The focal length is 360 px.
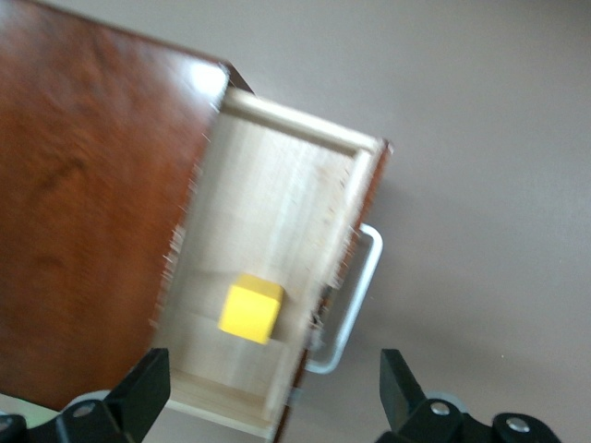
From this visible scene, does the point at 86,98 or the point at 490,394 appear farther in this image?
the point at 490,394

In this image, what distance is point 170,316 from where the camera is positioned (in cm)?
40.8

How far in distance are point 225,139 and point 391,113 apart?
23.8 cm

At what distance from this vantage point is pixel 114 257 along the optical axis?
308mm

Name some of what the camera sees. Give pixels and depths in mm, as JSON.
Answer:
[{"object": "drawer", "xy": [269, 203], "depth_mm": 387}, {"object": "block", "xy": [251, 308], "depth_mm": 352}]

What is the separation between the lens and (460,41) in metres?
0.468

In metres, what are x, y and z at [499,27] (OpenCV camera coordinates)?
(0.263, -0.260, 0.464)

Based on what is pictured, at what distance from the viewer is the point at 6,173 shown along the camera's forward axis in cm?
30.3

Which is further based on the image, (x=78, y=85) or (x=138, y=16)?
(x=138, y=16)

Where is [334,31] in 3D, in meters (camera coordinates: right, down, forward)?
(0.049, -0.259, 0.474)

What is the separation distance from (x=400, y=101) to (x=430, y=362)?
37.6cm

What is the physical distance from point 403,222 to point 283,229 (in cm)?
19.8

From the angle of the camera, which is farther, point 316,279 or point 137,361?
point 316,279

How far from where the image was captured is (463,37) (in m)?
0.467

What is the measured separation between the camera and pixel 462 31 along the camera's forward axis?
46.7 centimetres

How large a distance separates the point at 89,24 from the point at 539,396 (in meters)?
0.709

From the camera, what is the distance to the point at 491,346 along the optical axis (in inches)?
20.34

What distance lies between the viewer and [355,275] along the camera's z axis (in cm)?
51.4
